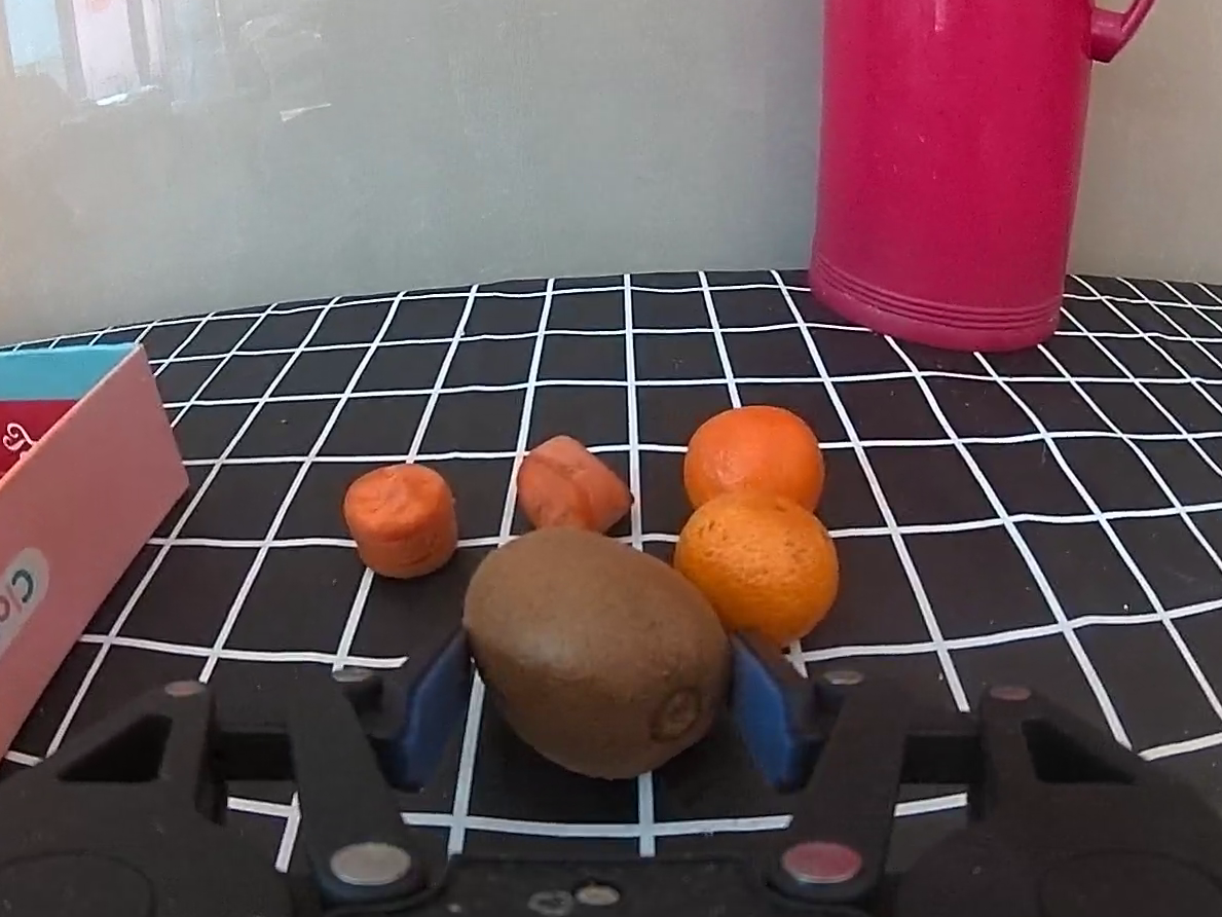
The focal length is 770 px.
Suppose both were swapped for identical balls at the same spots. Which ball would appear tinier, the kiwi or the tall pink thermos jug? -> The tall pink thermos jug.
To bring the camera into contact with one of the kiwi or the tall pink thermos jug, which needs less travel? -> The kiwi.
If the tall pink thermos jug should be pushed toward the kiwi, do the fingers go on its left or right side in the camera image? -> Right.
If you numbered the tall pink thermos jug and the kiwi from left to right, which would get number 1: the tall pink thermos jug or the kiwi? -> The kiwi.
